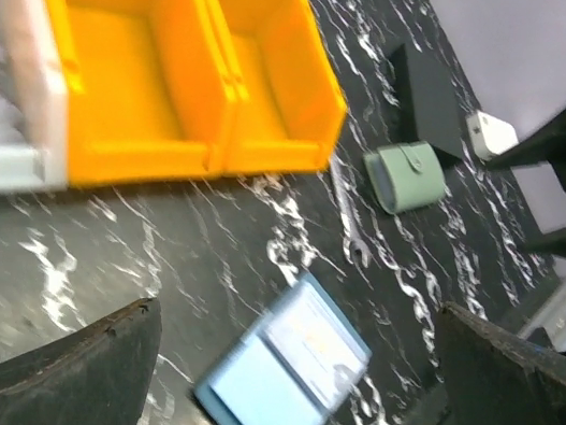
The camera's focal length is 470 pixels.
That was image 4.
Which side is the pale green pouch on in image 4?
right
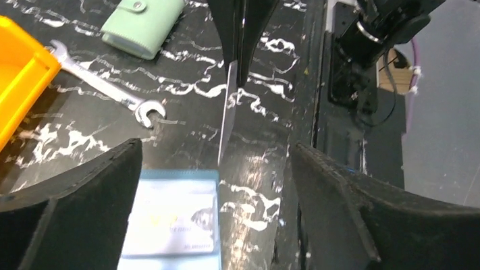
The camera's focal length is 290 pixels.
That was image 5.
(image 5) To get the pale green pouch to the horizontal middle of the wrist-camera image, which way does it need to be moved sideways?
right
